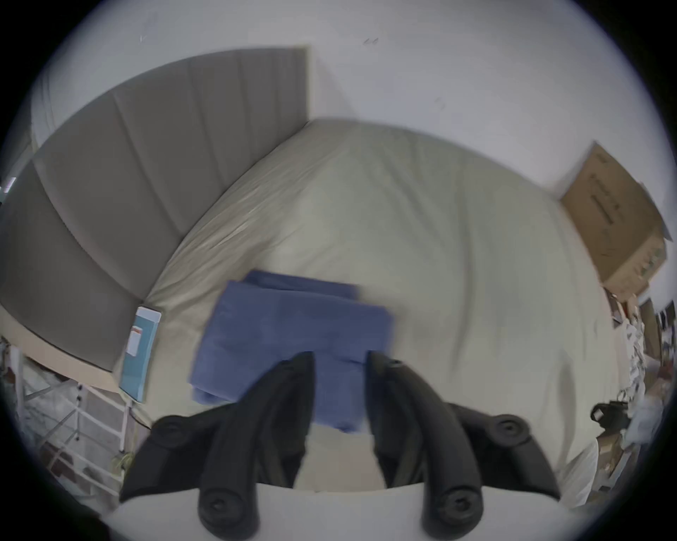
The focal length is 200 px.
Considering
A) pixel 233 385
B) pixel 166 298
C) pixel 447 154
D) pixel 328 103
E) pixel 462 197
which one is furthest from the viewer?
pixel 328 103

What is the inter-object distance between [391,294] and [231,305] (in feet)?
0.744

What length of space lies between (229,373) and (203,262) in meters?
0.221

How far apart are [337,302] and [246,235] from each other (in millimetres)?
231

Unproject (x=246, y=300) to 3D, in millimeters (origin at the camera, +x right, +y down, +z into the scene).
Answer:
(-115, 36, 230)

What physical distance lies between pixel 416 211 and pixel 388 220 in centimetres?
8.1

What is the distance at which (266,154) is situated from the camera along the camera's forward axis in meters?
0.550

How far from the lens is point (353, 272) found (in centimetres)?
31.7

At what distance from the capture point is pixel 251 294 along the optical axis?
23.5cm

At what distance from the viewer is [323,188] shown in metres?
0.434

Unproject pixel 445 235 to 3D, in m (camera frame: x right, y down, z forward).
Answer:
(0.221, -0.074, 0.376)

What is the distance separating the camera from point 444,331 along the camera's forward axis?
0.269 meters

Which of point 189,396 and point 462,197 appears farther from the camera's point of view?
point 462,197

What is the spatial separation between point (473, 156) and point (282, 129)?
2.695 feet

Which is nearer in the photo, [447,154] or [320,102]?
[447,154]

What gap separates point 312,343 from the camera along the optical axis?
0.208 m

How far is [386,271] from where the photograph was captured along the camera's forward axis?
0.321 metres

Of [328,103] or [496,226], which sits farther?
[328,103]

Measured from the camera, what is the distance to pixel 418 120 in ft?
2.279

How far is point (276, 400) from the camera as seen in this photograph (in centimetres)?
6.5

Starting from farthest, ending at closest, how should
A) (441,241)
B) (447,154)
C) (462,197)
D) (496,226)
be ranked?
(447,154) → (462,197) → (496,226) → (441,241)

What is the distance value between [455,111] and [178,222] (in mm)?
1075

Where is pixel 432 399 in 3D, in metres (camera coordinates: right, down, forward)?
(0.034, 0.047, 0.058)
